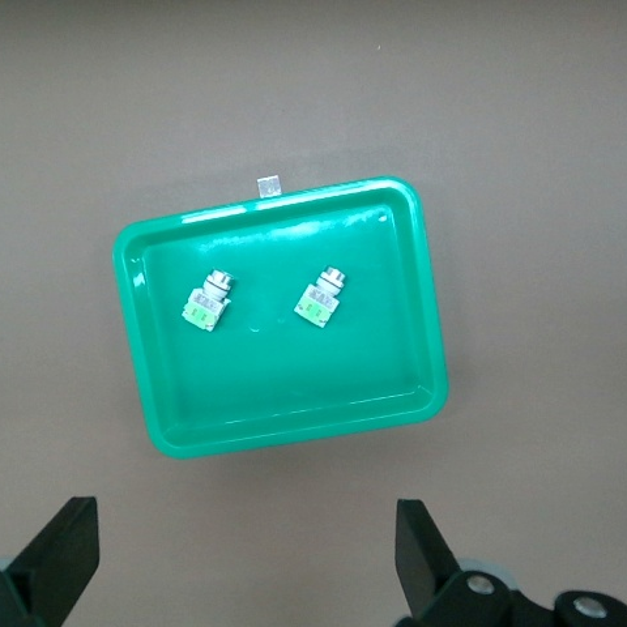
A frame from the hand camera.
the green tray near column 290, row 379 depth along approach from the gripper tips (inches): 16
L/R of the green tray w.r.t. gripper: right
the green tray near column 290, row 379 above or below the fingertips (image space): above
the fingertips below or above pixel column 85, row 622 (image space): above
